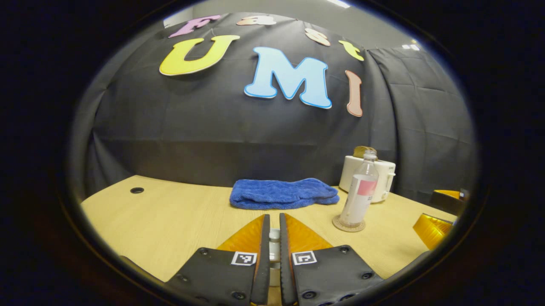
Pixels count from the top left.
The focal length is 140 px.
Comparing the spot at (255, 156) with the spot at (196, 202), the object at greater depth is the spot at (255, 156).
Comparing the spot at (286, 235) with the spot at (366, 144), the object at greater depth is the spot at (366, 144).
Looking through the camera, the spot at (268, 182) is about 494 millimeters away.
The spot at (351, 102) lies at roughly 560 millimeters from the camera.
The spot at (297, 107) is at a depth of 495 millimeters.
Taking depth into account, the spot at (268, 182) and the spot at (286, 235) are 401 millimeters apart.
